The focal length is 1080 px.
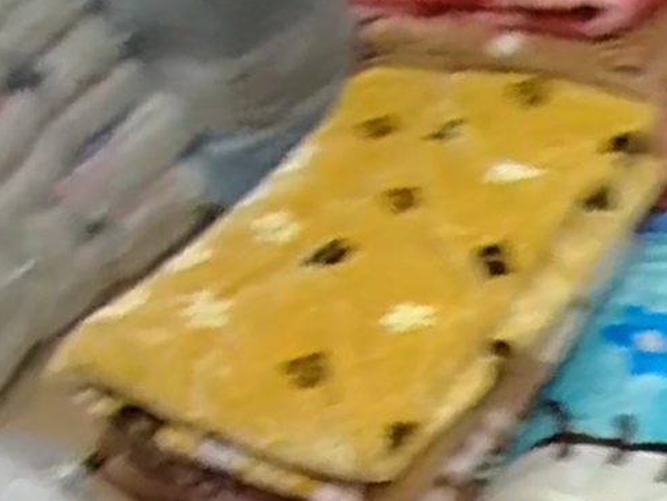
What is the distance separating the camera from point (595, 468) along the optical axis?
3.742 feet

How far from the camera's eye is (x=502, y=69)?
56.78 inches

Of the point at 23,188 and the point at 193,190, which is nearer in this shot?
the point at 23,188

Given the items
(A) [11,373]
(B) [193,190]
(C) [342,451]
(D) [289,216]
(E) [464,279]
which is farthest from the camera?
(B) [193,190]

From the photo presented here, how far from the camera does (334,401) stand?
1.059 m

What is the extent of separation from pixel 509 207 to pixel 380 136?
259 millimetres

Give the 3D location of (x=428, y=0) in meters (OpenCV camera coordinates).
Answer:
(0.134, -0.344, 1.541)

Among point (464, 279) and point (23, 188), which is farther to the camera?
point (23, 188)

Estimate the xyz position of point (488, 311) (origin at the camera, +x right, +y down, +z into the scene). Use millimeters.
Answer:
(163, 64, 1132)

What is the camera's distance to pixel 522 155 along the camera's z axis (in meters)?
1.323

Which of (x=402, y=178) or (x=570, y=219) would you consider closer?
(x=570, y=219)

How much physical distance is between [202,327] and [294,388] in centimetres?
16.0

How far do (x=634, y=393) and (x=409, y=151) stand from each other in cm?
42.8

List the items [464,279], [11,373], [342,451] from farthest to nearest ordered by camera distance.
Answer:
[11,373], [464,279], [342,451]

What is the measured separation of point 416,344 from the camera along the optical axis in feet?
3.613

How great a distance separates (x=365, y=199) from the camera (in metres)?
1.355

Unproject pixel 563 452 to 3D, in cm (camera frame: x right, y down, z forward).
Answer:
(25.3, 22.1, 115.7)

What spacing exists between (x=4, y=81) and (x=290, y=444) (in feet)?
3.955

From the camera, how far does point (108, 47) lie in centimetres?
216.6

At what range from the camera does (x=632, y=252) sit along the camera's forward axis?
1352 millimetres

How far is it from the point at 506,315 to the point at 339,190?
32.9cm

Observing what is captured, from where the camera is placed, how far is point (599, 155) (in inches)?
51.49

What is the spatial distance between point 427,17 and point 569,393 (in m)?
0.585
